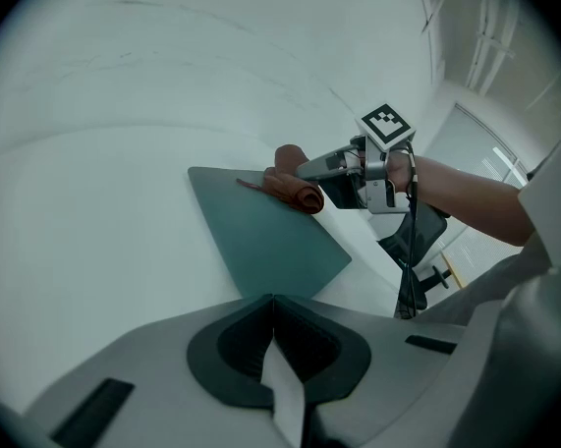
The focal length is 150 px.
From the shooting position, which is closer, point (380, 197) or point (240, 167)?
point (380, 197)

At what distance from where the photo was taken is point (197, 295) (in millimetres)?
112

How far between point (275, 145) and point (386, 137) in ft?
1.733

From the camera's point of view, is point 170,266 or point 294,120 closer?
point 170,266

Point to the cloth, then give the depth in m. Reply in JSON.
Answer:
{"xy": [293, 185], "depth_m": 0.245}

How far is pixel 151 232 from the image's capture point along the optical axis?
126 millimetres

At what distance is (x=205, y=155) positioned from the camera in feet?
0.906

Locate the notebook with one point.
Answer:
(263, 237)

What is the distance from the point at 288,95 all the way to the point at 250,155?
0.327m

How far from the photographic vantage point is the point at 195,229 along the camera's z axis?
154 mm

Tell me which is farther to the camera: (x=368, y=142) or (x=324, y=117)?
(x=324, y=117)

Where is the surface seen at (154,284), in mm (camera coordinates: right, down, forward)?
(-108, 52, 98)

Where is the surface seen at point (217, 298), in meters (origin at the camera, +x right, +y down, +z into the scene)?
(-0.059, 0.070, 0.124)

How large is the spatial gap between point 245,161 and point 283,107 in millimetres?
344

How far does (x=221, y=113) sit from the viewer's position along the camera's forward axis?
38.1cm

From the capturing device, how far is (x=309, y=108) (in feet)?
1.808

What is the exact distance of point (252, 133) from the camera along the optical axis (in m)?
0.496

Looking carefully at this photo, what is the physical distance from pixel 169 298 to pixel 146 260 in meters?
0.043

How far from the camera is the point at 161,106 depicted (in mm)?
263
